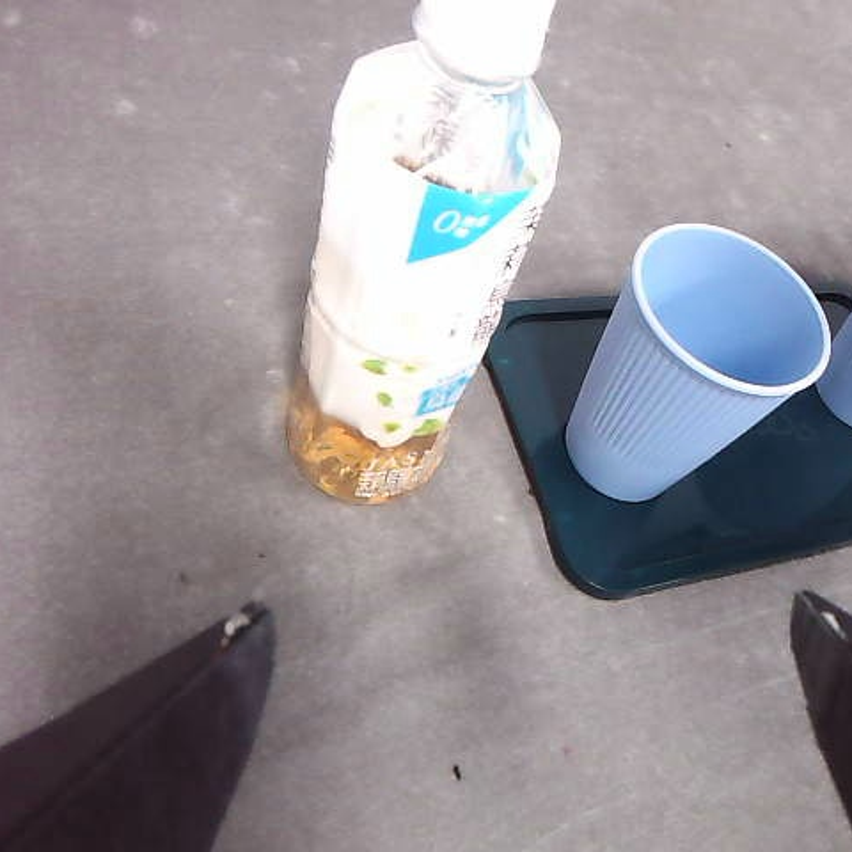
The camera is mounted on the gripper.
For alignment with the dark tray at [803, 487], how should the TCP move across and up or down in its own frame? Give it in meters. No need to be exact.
right 0.13 m; down 0.10 m
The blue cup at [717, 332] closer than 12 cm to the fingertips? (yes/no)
no
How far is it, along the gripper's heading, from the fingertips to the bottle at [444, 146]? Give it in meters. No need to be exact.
0.11 m
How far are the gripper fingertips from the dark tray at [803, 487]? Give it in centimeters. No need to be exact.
32 cm
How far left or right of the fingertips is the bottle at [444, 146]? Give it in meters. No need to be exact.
left 0.02 m
